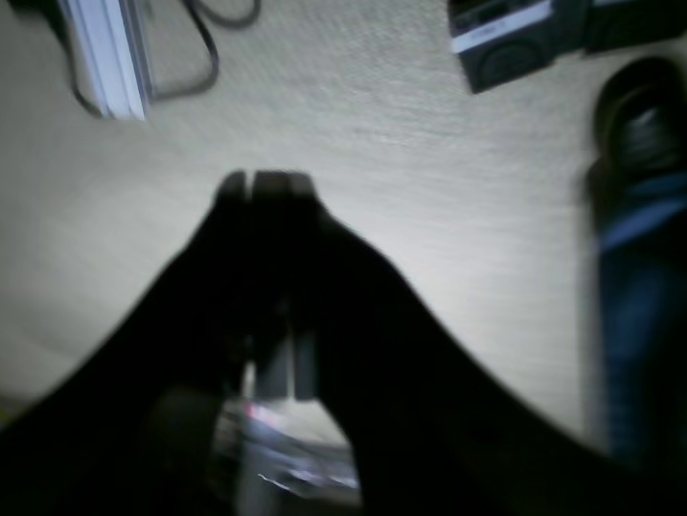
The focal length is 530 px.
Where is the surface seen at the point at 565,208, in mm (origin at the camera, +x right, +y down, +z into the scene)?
(346, -78, 871)

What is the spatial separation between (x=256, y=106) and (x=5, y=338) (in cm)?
104.8

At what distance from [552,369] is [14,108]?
118.8 cm

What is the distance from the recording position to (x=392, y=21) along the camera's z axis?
0.654m

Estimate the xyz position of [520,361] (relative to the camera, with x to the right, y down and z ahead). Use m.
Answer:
(0.384, 0.226, 1.208)

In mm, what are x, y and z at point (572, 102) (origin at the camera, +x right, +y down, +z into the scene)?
(300, -207, 730)

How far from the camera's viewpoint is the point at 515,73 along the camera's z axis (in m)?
0.644

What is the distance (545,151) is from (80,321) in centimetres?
107.7

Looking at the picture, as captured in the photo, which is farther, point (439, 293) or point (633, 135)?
point (439, 293)

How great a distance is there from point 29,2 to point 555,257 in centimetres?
87.7

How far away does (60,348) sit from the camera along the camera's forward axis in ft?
4.368

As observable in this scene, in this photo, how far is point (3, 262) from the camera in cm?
108.7

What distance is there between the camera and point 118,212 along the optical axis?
941 mm

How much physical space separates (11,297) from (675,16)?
1.330 meters

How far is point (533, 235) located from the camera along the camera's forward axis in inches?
36.12

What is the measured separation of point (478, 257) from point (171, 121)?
573 millimetres

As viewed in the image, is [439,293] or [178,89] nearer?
[178,89]

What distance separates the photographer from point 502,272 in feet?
3.255

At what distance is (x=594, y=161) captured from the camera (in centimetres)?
80.0

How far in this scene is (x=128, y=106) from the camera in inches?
26.55
